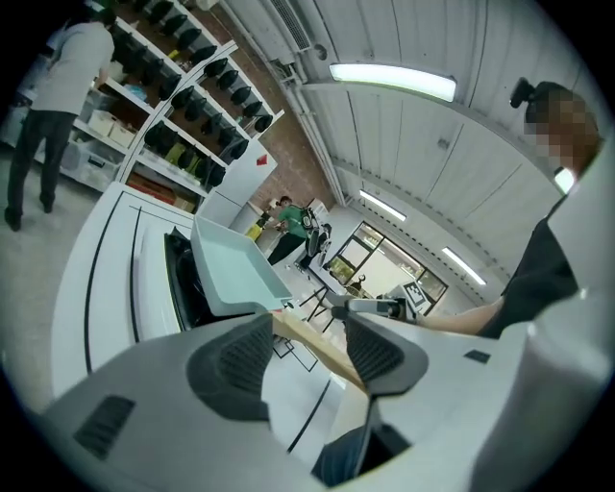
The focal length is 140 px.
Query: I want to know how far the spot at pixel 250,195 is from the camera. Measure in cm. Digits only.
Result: 197.1
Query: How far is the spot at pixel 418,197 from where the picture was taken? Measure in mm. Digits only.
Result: 2213
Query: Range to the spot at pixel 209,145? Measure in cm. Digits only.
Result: 136.5
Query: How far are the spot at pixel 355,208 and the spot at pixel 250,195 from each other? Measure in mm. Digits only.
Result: 3366
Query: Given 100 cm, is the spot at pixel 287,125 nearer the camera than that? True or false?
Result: False.
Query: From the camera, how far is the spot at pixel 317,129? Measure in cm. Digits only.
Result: 208.3
